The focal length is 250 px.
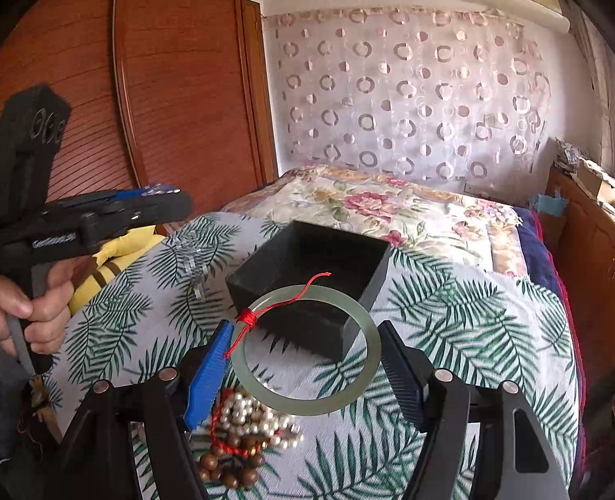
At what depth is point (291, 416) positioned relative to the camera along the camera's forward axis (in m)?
0.169

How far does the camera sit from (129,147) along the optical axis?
674 mm

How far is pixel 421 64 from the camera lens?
1.322m

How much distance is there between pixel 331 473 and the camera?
0.417 ft

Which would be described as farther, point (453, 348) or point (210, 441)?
point (453, 348)

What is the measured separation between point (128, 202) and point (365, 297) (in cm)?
19.8

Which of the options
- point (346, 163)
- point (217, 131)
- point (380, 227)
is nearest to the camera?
point (380, 227)

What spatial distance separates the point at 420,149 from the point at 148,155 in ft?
6.008

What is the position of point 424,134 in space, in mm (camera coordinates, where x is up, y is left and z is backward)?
(908, -909, -1638)

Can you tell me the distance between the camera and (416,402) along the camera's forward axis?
0.064m

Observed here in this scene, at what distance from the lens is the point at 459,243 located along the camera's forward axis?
0.811m

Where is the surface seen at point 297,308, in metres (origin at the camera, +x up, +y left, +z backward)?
(-0.046, 0.008, -0.195)

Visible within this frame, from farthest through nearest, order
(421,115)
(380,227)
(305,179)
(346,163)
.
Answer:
(346,163)
(421,115)
(305,179)
(380,227)

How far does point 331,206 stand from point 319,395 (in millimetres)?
973

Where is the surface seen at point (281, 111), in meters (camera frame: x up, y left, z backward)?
(1.289, 0.241, -2.061)

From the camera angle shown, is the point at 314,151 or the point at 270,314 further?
the point at 314,151

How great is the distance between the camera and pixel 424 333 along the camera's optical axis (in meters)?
0.223

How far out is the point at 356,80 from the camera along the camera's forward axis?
1.629 m

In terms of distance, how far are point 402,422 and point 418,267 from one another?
0.204 m

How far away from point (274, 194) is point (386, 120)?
123.6cm

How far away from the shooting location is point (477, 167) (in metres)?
1.544

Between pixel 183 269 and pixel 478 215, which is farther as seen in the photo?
pixel 478 215

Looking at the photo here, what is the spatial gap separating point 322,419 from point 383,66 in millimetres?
2105
